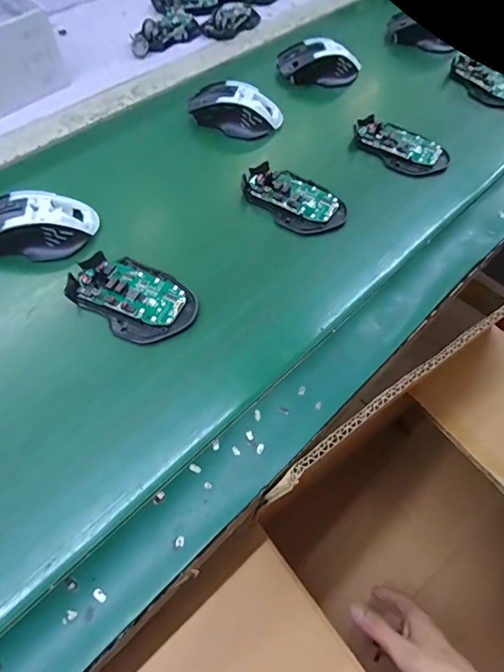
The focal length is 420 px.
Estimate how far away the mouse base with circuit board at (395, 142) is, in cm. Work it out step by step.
Endpoints: (353, 128), (446, 169)
Real size ≈ 12.1 cm
Size in pixels = √((446 - 353)² + (169 - 128)²) = 102 px
Distance from the camera = focal length · real size / size in pixels = 420 · 12.1 / 102 = 49.8 cm
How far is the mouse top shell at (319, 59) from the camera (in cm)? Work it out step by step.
Endpoints: (277, 59), (361, 65)
Real size ≈ 11.6 cm
Size in pixels = √((361 - 277)² + (65 - 59)²) = 84 px
Distance from the camera = focal length · real size / size in pixels = 420 · 11.6 / 84 = 58.0 cm
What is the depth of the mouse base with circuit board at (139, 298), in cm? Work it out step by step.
Endpoints: (68, 274), (191, 325)
Real size ≈ 11.9 cm
Size in pixels = √((191 - 68)² + (325 - 274)²) = 133 px
Distance from the camera = focal length · real size / size in pixels = 420 · 11.9 / 133 = 37.6 cm
